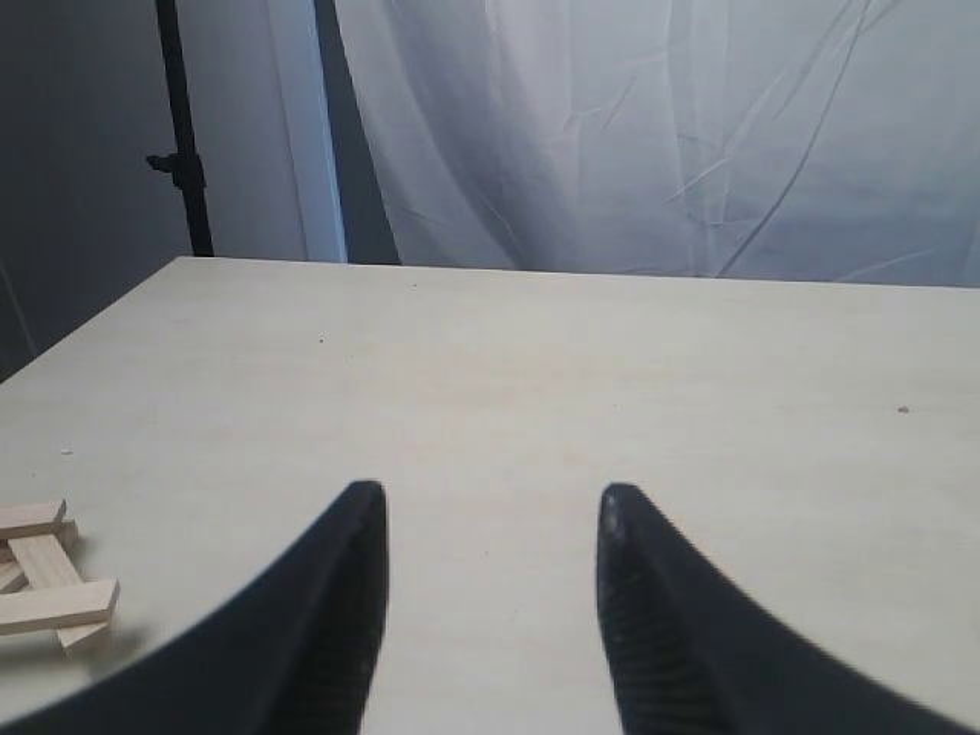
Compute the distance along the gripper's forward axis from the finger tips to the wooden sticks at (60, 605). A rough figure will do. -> Looks like 15 centimetres.
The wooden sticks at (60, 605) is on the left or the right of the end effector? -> Going by the photo, left.
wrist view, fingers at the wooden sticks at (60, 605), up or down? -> Down, in the camera frame.
